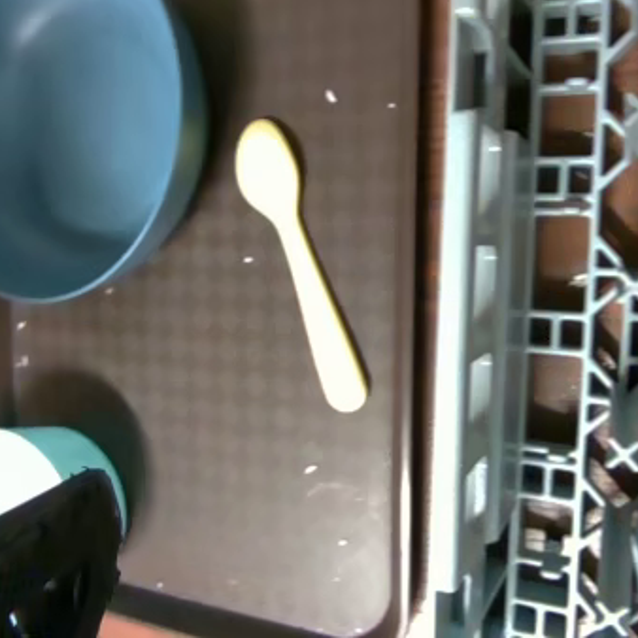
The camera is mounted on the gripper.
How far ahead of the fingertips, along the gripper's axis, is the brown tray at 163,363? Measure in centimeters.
Roughly 23.8 cm
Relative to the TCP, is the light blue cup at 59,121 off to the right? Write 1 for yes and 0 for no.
0
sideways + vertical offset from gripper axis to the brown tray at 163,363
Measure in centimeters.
Left: 14.6 cm / down: 11.5 cm
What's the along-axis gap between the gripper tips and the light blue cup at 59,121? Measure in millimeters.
Roughly 311 mm
